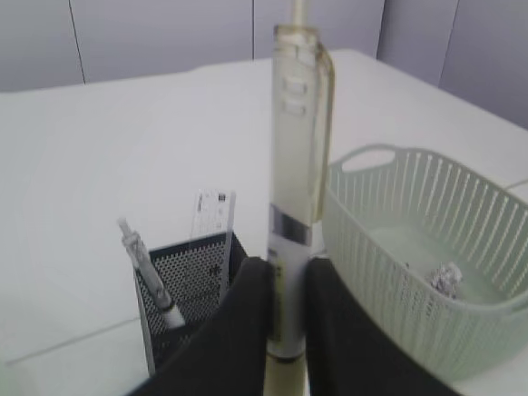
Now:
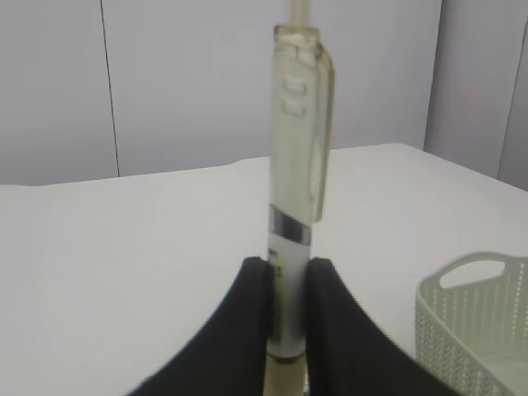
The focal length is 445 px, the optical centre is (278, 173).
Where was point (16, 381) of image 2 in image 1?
[19, 247]
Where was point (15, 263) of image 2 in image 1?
[1, 161]
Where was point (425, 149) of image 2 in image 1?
[378, 50]
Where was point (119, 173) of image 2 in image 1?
[84, 79]
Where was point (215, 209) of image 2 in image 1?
[175, 114]
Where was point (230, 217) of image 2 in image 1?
[189, 121]
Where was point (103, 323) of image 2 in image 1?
[84, 206]
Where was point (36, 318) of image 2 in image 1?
[27, 203]
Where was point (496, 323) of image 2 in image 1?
[387, 198]
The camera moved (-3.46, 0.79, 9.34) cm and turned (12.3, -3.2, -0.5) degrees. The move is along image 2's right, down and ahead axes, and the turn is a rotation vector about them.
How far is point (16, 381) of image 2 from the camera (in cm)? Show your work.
Match in image 1: (19, 247)
Lens distortion: small
Without the rotation = (19, 247) rotated by (-12.3, 3.2, 0.5) degrees = (36, 344)
Disparity in y = 344 - 381 = -37 px
Pixels from centre = 344 - 173 = 171 px
Depth = (focal length × move down - pixels from centre × move ahead) / disparity = (445 × 0.79 - 171 × 9.34) / (-37) = (351.55 - 1597.14) / (-37) = -1245.59 / (-37) = 33.7 cm
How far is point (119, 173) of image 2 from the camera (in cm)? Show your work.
Match in image 1: (84, 79)
Lens distortion: small
Without the rotation = (84, 79) rotated by (-12.3, 3.2, 0.5) degrees = (117, 175)
Disparity in x = 117 - 119 = -2 px, too small to triangulate
Depth by eye ≈ 91.3 cm
